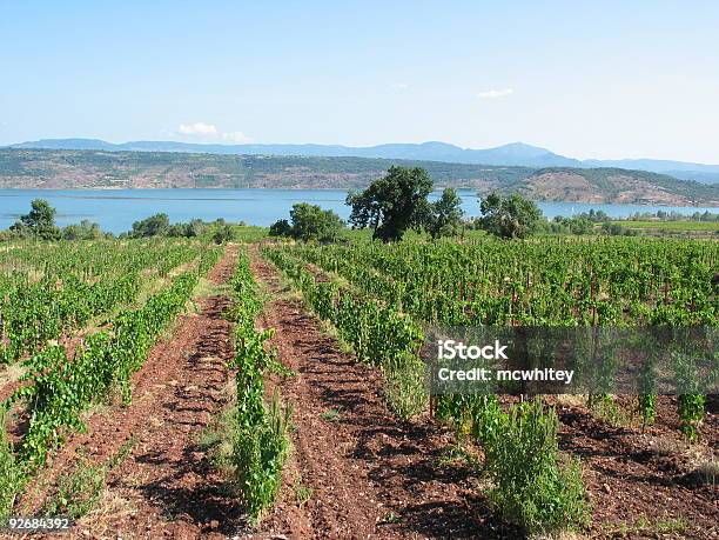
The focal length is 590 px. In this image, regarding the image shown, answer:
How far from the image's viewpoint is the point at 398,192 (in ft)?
196

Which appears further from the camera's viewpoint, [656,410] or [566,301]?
[566,301]

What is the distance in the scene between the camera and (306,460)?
29.6ft

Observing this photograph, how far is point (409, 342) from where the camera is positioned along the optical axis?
12.3 m

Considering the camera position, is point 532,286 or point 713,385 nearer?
point 713,385

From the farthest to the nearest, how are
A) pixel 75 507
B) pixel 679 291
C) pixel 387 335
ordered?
pixel 679 291, pixel 387 335, pixel 75 507

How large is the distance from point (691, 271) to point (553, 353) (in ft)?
57.8

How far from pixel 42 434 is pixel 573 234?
73.0 m

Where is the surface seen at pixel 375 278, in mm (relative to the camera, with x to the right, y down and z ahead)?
(689, 357, 25844)

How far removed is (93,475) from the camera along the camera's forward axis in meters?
8.25

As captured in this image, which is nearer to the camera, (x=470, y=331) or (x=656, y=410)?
(x=656, y=410)

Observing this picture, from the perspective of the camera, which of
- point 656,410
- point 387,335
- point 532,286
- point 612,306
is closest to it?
point 656,410

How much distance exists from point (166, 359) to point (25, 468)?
6711 mm

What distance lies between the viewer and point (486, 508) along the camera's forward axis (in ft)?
24.8

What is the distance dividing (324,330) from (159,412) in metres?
8.07

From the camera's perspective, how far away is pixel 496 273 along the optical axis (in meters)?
28.7

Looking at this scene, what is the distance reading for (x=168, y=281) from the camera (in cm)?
3209

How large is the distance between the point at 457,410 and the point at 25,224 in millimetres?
82017

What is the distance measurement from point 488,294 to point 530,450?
1750 cm

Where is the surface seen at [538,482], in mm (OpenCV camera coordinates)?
(2035, 2415, 6754)

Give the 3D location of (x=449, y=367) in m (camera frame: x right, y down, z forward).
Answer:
(1.61, 1.75, 10.67)

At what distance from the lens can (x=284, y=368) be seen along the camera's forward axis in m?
12.9

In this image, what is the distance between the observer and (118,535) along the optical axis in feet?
23.1
